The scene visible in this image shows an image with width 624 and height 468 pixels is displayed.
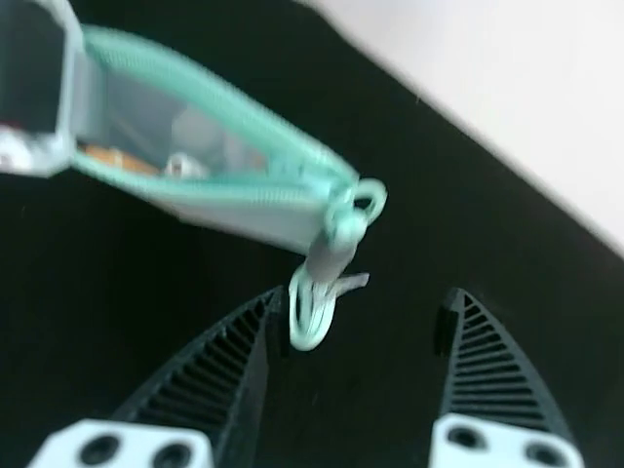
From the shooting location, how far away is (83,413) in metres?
0.304

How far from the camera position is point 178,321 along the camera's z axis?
340 mm

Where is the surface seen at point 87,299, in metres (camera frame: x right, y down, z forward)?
(-0.169, 0.054, 0.335)

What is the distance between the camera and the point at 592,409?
14.29 inches

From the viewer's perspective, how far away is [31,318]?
1.059 ft

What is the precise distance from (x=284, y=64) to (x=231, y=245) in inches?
7.82

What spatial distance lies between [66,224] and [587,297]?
455 millimetres

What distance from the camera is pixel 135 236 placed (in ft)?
1.182

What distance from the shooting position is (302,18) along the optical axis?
1.539 ft

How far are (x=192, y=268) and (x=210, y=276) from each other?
0.051ft

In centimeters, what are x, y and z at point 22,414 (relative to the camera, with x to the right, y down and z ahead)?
(-19.4, 12.6, 29.7)

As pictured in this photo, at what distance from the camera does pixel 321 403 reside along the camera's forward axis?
33.1 cm

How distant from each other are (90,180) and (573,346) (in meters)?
0.437

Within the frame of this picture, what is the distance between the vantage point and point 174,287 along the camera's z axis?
1.148 ft

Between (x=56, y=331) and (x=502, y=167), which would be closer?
(x=56, y=331)

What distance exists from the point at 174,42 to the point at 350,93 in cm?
17.9

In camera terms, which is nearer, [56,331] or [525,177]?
[56,331]

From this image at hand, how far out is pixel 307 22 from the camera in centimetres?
46.8

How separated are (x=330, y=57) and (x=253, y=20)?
0.288 ft

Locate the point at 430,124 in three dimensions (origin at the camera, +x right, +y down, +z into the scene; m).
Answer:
(0.122, -0.107, 0.452)
